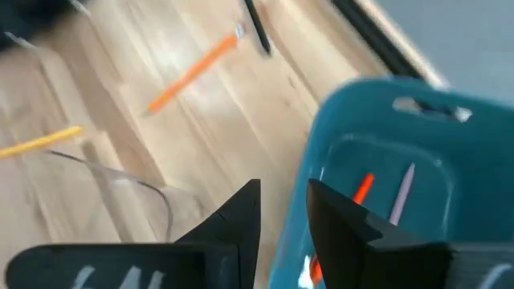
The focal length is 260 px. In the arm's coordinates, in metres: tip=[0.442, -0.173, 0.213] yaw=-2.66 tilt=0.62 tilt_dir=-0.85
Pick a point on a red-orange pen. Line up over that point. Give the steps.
Red-orange pen: pixel (362, 190)
Where the gripper would land: (297, 198)
Error right in the picture: about 0.072 m
Error up in the picture: about 0.013 m
Picture right, in the arm's axes = (cos(yaw), sin(yaw)) = (cos(-2.66), sin(-2.66)) = (-0.886, -0.463)
Picture up, in the arm's axes = (-sin(yaw), cos(yaw)) = (0.463, -0.886)
Move = error right * picture right + error up * picture up = 0.072 * (-0.886, -0.463) + 0.013 * (0.463, -0.886) = (-0.058, -0.045) m
Goal = tip + move = (0.442, -0.173) + (-0.058, -0.045) = (0.384, -0.218) m
Length of the move = sqrt((-0.058)^2 + (-0.045)^2) = 0.073 m
Lined up before moving (within 0.02 m)? 0.073 >= 0.02, so no
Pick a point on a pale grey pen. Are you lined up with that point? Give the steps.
Pale grey pen: pixel (401, 193)
Where the gripper would land: (297, 198)
Error right in the picture: about 0.117 m
Error up in the picture: about 0.010 m
Picture right, in the arm's axes = (cos(yaw), sin(yaw)) = (cos(-2.66), sin(-2.66)) = (-0.886, -0.463)
Picture up, in the arm's axes = (-sin(yaw), cos(yaw)) = (0.463, -0.886)
Move = error right * picture right + error up * picture up = 0.117 * (-0.886, -0.463) + 0.010 * (0.463, -0.886) = (-0.099, -0.063) m
Goal = tip + move = (0.442, -0.173) + (-0.099, -0.063) = (0.343, -0.236) m
Length of the move = sqrt((-0.099)^2 + (-0.063)^2) = 0.117 m
Lined up (within 0.02 m)? 0.117 >= 0.02, so no
